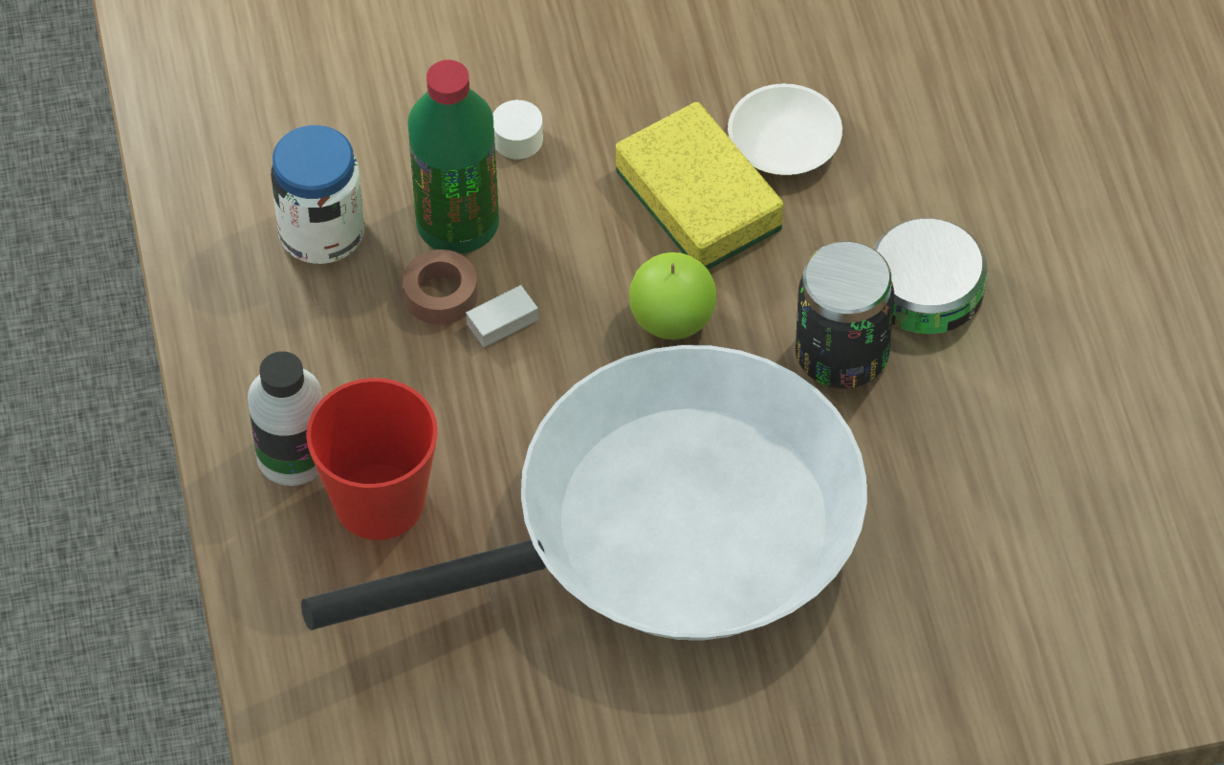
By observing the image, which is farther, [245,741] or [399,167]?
[399,167]

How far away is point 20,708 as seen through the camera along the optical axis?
12.160ft

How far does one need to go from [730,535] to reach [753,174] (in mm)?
295

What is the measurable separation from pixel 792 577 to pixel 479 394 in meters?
0.270

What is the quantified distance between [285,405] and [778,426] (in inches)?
13.93

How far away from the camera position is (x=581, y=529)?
109.53 inches

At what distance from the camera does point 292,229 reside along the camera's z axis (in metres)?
2.883

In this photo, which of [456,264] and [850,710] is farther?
[456,264]

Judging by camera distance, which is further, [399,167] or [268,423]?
[399,167]

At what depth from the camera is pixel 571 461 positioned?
2.806m

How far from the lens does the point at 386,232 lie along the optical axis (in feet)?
9.619

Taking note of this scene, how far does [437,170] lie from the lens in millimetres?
2839

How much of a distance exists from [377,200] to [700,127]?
246mm

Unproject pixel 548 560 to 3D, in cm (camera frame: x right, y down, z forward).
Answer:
(-4.4, 12.2, 272.1)

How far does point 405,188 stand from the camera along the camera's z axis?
9.693ft

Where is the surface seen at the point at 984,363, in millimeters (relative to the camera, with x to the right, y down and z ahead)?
(268, -13, 2862)

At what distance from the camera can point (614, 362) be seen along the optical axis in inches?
110.67
